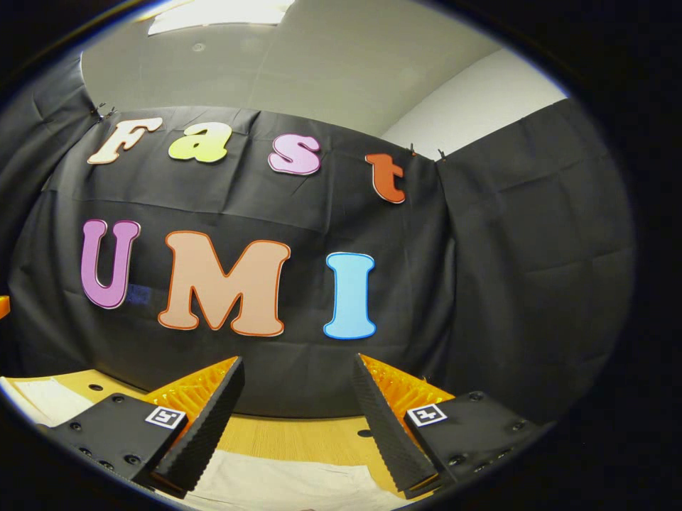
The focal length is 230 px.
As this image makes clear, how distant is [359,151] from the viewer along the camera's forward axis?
33.62 inches

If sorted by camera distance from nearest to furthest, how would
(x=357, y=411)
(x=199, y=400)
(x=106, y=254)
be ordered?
(x=199, y=400)
(x=106, y=254)
(x=357, y=411)

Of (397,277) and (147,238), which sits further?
(397,277)

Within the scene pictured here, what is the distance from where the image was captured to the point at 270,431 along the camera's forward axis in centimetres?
42.6

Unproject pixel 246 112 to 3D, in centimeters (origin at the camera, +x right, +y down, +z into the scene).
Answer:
(-33.0, -63.9, 65.8)

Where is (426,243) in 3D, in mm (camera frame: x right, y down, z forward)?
(341, -53, 855)

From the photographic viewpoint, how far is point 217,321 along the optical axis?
48.0 cm

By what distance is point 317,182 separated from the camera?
2.328 feet

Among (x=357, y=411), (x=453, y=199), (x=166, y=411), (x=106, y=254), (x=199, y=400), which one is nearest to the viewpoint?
(x=166, y=411)

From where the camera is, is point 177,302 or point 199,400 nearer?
point 199,400

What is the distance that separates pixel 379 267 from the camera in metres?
0.736

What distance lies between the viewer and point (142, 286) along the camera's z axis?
0.414 meters

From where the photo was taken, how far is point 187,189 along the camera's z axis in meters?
0.516

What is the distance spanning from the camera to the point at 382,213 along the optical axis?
0.808 m

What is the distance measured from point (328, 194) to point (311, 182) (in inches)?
2.88

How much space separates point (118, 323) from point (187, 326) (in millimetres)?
227

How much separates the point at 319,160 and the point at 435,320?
790 millimetres

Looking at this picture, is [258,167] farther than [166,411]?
Yes

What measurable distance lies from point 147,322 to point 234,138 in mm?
706

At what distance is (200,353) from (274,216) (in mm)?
474

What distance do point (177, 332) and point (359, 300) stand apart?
52.6 cm

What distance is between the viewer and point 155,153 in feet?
1.553

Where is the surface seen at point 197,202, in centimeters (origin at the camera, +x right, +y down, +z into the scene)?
(-38.7, -17.2, 52.0)
